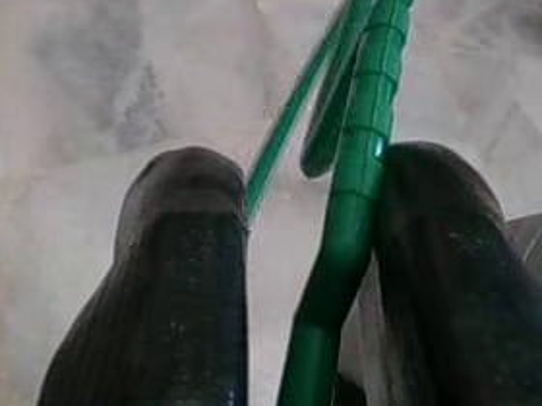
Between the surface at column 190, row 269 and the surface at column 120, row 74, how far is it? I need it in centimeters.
Roughly 97.5 cm
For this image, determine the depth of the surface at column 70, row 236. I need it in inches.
Roughly 35.0 in
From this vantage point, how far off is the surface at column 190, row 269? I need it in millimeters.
Roughly 69 mm
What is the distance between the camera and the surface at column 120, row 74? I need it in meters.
Roughly 1.010 m
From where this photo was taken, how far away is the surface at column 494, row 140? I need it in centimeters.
Roughly 121.6 cm
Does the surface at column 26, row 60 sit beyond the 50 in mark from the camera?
No
